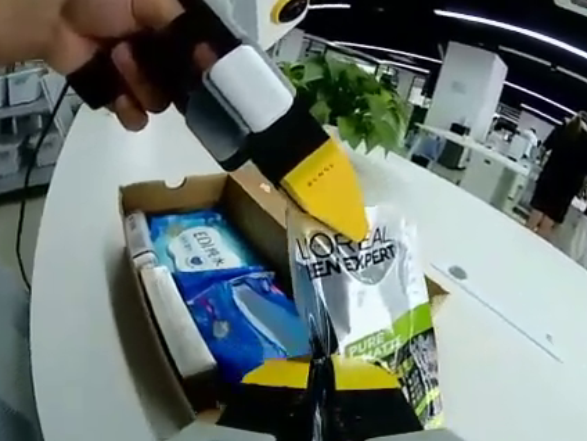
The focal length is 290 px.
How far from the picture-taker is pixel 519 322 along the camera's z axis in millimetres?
348

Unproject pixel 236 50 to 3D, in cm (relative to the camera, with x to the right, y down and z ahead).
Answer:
(-2.2, -6.1, 9.2)

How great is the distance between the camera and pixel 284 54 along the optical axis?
5556mm

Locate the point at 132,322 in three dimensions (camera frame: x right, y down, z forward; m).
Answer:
(-0.168, 0.103, 0.256)

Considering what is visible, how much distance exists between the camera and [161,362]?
0.745 feet

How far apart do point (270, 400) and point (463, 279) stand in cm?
47.0

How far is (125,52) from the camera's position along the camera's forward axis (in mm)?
111

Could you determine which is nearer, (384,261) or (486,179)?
(384,261)

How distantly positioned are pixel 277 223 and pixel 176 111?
3.398 ft

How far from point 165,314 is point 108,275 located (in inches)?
6.28

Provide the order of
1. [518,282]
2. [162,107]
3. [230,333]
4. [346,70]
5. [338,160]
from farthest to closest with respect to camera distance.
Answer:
1. [346,70]
2. [518,282]
3. [230,333]
4. [162,107]
5. [338,160]

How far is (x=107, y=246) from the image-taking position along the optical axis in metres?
0.343

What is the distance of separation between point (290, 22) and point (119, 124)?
94.6 cm

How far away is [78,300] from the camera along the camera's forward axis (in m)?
0.254

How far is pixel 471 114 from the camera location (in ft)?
14.501

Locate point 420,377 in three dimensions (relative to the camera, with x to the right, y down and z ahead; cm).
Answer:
(5.9, 7.6, 11.6)

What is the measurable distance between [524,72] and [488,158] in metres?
3.827

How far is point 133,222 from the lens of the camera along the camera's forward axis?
314mm

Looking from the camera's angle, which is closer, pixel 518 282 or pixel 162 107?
pixel 162 107

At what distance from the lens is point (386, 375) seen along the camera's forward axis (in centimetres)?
8.4

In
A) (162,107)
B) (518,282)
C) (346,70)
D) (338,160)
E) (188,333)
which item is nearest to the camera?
(338,160)

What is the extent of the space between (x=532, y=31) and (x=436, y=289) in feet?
14.216

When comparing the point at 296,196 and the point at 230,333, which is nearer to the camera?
the point at 296,196
